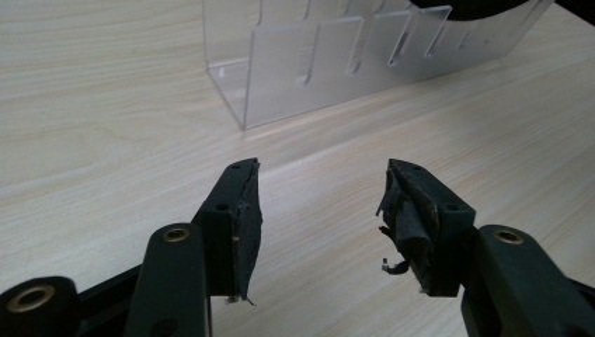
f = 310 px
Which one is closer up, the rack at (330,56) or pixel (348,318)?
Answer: Pixel (348,318)
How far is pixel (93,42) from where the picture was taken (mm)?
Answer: 213 mm
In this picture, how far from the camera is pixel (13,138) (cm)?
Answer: 16.0 cm
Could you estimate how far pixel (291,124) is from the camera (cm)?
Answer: 20.5 cm
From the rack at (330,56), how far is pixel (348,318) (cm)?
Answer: 14.1 cm
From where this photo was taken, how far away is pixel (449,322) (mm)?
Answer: 150 mm
